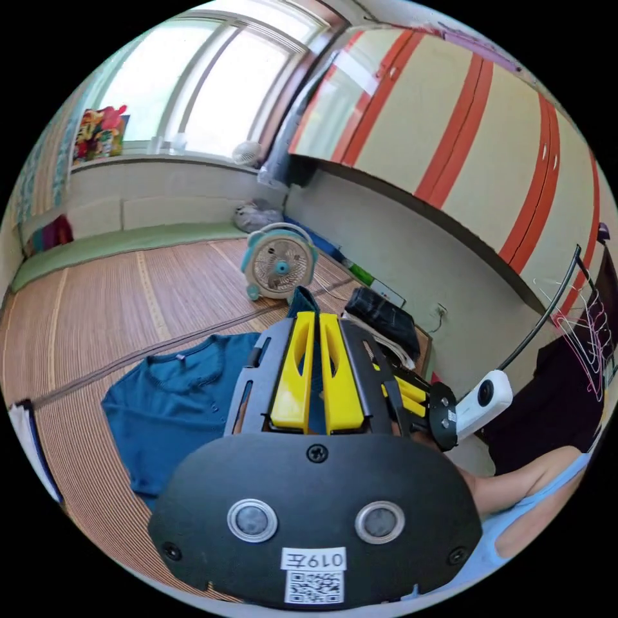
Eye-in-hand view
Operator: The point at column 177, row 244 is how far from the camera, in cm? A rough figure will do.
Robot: 91 centimetres or so.
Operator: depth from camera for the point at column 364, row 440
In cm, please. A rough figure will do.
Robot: Roughly 5 centimetres.
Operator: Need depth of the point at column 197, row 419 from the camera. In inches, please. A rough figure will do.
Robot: I'd say 14 inches.
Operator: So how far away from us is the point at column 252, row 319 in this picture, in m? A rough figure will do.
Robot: Somewhere near 0.72 metres.
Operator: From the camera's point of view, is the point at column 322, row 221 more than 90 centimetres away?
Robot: Yes.
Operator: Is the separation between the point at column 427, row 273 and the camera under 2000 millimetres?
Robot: Yes.
